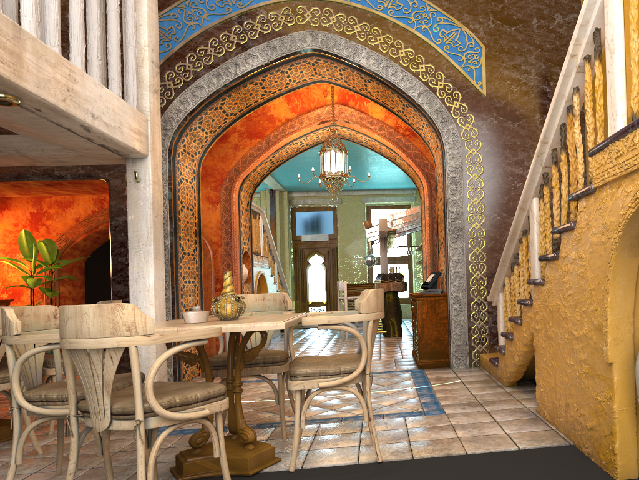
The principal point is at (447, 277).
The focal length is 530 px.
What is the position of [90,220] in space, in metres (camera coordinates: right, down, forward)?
(-6.55, -1.05, 9.73)

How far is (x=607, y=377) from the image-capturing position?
10.5ft

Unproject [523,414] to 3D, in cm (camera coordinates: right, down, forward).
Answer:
(69, 120, 467)

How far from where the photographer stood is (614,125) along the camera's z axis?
3.11m

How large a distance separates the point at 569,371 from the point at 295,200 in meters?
15.5

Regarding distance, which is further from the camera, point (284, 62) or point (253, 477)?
point (284, 62)

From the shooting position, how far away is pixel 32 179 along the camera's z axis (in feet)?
22.0

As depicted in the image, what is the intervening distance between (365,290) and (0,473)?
282 centimetres

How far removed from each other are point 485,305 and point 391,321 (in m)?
4.95

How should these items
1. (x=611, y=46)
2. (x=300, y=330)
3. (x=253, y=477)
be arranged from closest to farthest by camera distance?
(x=611, y=46), (x=253, y=477), (x=300, y=330)

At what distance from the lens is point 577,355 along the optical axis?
3.67 meters

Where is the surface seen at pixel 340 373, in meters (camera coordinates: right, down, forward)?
(-0.72, 0.65, 3.61)

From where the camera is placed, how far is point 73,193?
301 inches

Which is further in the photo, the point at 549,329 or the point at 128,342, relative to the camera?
the point at 549,329

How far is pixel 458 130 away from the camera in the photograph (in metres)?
7.40

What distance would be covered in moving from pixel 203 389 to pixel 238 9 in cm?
604

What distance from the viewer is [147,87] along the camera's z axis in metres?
4.89

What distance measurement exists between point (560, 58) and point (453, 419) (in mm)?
5472

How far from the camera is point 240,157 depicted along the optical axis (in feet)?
33.2

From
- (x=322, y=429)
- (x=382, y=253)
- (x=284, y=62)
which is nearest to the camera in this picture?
(x=322, y=429)

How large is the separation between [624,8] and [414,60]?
2.76 m

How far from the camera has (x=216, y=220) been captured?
10.1 m
